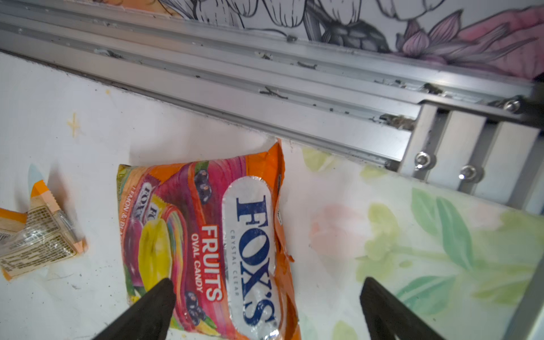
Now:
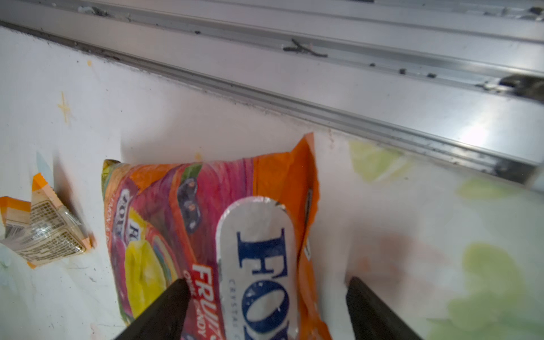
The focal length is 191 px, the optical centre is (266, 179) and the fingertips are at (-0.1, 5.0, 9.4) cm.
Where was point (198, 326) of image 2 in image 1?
[197, 285]
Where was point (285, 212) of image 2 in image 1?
[266, 185]
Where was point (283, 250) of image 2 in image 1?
[265, 209]
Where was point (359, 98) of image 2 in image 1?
[307, 123]
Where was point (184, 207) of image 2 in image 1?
[200, 188]
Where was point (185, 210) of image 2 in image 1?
[200, 190]
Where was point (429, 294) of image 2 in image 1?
[354, 240]
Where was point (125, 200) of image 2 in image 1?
[147, 190]
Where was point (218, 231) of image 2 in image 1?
[223, 199]
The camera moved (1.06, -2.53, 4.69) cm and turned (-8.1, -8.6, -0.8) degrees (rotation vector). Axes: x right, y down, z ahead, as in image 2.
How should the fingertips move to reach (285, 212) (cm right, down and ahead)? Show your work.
Same point in image 1: (266, 185)
Lens distortion: small
Without the rotation = (266, 185) rotated by (8.1, 8.6, 0.8) degrees = (295, 158)
Parallax in y = 158 - 212 = -54 px
Pixels from centre = 158 - 179 = -21 px
Depth = (focal length * move down - pixels from centre * move ahead) / parallax = (191 * (-2.53) - (-21) * 4.69) / (-54) = (-483.23 - (-98.49)) / (-54) = -384.74 / (-54) = 7.1 cm
Right of the camera = (x - centre x) * depth / focal length = (285 - 266) * 7.1 / 191 = 0.7 cm
Down from the camera = (y - centre y) * depth / focal length = (212 - 179) * 7.1 / 191 = 1.2 cm
Offset = (right, down, depth) - fingertips = (0.7, 1.2, 7.1) - (-0.1, 5.0, 9.4) = (0.8, -3.8, -2.3) cm
Between the fingers? no
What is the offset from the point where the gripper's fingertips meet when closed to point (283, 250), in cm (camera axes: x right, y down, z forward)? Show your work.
Same point in image 1: (265, 209)
Lens distortion: small
Without the rotation = (265, 209) rotated by (8.1, 8.6, 0.8) degrees = (294, 182)
Parallax in y = 182 - 250 = -68 px
Pixels from centre = 182 - 179 = 3 px
Depth = (focal length * move down - pixels from centre * move ahead) / parallax = (191 * (-2.53) - 3 * 4.69) / (-68) = (-483.23 - 14.07) / (-68) = -497.3 / (-68) = 7.3 cm
Right of the camera ~ 0.7 cm
Down from the camera ~ 2.5 cm
Offset = (right, down, depth) - fingertips = (0.7, 2.5, 7.3) - (-0.1, 5.0, 9.4) = (0.8, -2.5, -2.1) cm
Between the fingers? no
